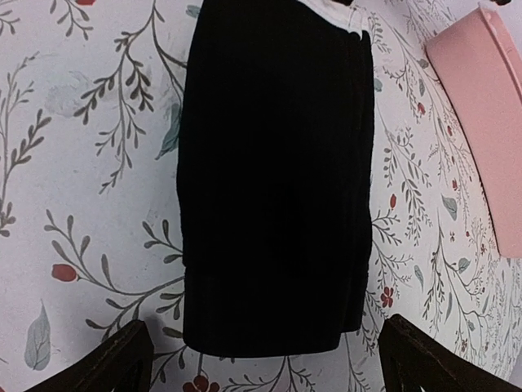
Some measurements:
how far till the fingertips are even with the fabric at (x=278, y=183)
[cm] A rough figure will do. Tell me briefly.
That'd be 4 cm.
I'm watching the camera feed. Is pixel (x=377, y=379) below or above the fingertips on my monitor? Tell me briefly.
Pixel (x=377, y=379) appears below the fingertips in the shot.
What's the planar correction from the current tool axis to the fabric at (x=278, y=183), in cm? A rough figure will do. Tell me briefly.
Shift 1 cm right and 4 cm up.
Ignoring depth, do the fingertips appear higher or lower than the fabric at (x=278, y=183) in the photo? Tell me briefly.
In the photo, the fingertips appear lower than the fabric at (x=278, y=183).
